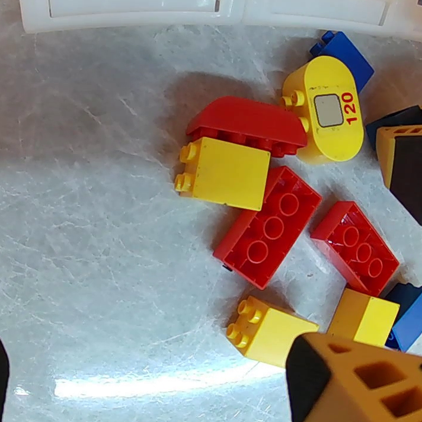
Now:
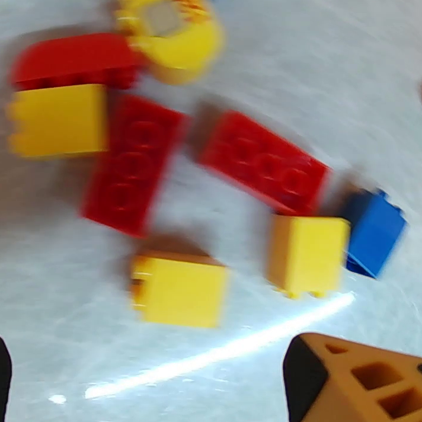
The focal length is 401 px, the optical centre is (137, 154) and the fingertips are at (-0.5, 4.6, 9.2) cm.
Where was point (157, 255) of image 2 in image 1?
[264, 304]
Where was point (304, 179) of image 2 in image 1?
[381, 267]
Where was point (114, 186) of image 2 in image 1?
[255, 242]
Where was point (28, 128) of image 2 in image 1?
[203, 173]
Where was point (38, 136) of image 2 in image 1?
[210, 184]
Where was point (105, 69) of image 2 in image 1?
[276, 141]
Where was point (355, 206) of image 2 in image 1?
[404, 294]
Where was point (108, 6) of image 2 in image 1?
[274, 74]
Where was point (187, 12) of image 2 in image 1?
[349, 113]
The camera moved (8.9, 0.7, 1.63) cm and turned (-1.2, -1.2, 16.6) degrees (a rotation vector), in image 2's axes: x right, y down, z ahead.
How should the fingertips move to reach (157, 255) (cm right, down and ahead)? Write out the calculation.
Same point in image 1: (264, 304)
Lens distortion: too large to triangulate
Depth ≈ 19.2 cm
Right of the camera ≈ 1.0 cm
Down from the camera ≈ 5.0 cm
Offset = (right, down, depth) − fingertips = (1.0, 5.0, 19.2) − (-0.5, 4.6, 9.2) = (1.5, 0.4, 10.0) cm
Between the fingers? no
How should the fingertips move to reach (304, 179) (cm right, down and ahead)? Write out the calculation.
Same point in image 1: (381, 267)
Lens distortion: too large to triangulate
Depth ≈ 19.3 cm
Right of the camera ≈ 8.7 cm
Down from the camera ≈ 1.3 cm
Offset = (right, down, depth) − fingertips = (8.7, 1.3, 19.3) − (-0.5, 4.6, 9.2) = (9.2, -3.3, 10.1) cm
Between the fingers? no
